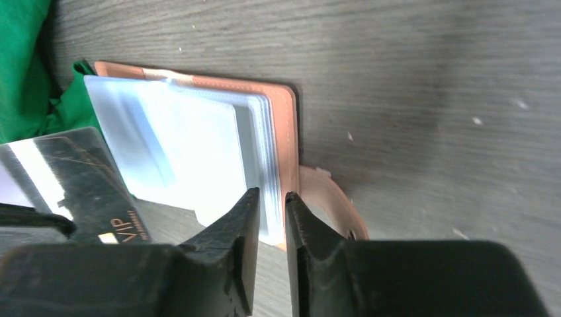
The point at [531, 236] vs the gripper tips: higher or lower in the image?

lower

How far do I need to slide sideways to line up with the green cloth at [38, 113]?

7.8 in to the left

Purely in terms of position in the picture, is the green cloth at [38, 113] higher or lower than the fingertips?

higher

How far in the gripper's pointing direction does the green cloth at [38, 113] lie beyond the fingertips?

about 4.1 in

